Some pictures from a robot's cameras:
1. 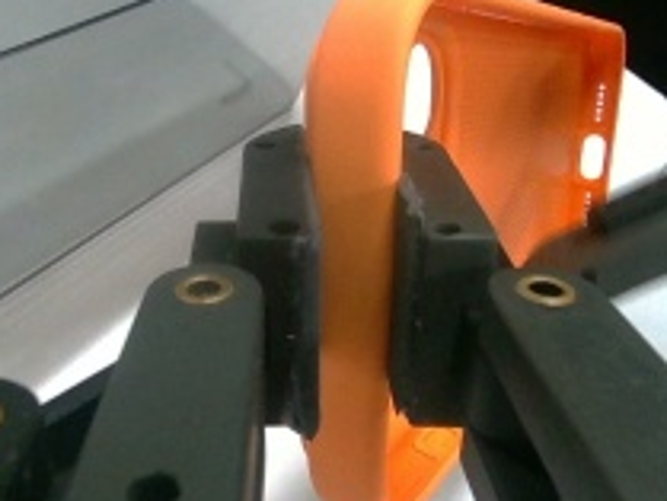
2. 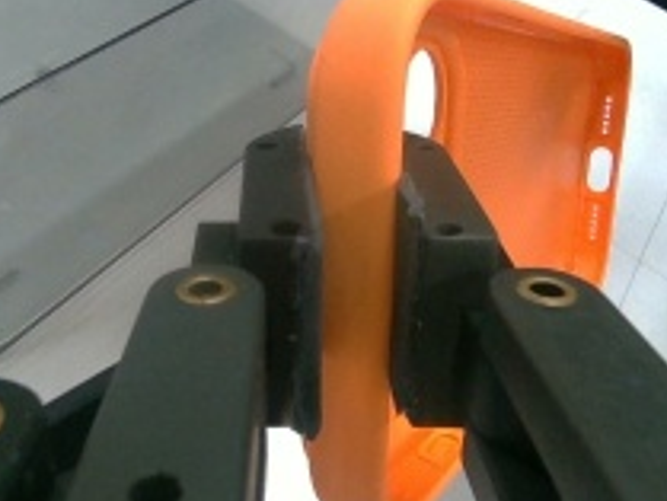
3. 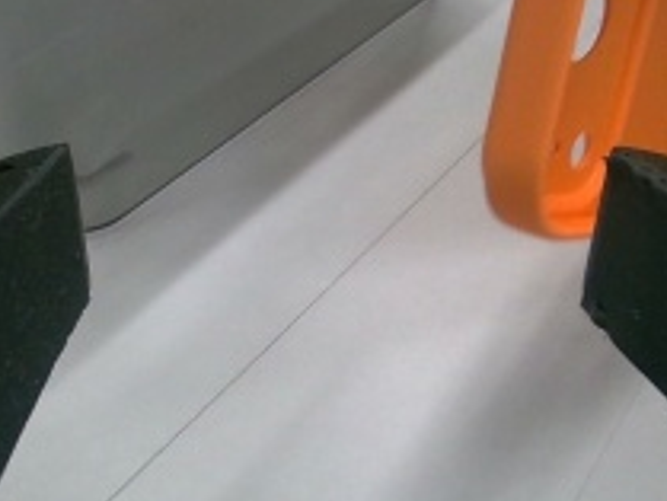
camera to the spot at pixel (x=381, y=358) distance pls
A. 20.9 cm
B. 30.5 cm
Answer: A
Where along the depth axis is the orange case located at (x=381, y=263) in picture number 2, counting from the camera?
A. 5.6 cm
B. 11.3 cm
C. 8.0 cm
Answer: C
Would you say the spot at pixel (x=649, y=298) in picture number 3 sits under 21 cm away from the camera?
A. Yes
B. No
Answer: A
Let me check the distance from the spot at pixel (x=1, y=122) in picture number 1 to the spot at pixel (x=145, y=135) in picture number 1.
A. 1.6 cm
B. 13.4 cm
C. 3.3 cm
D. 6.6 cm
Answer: D
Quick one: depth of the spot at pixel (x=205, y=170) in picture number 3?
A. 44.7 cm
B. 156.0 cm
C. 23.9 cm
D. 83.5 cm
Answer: C
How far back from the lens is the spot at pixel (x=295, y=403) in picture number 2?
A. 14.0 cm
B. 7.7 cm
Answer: B
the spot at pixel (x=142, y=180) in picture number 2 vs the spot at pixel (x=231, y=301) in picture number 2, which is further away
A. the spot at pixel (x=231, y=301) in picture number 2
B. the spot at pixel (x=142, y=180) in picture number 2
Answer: B
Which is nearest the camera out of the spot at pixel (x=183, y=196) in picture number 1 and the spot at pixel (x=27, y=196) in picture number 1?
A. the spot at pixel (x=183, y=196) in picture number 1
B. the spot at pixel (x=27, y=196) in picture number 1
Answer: B
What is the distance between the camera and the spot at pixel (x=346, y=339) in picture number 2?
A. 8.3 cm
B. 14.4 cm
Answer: A
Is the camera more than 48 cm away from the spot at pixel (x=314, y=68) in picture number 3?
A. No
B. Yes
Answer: A
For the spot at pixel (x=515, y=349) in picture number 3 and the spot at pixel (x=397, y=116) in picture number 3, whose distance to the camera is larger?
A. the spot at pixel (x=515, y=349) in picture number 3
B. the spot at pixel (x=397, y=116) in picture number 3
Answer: B
